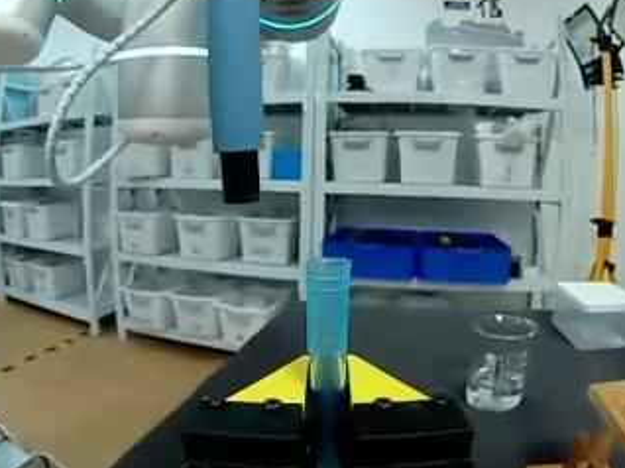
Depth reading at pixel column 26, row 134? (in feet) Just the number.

9.2

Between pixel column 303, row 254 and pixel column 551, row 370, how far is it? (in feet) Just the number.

5.1

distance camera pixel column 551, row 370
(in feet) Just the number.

1.4

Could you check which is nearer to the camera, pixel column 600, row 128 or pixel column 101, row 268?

pixel column 600, row 128

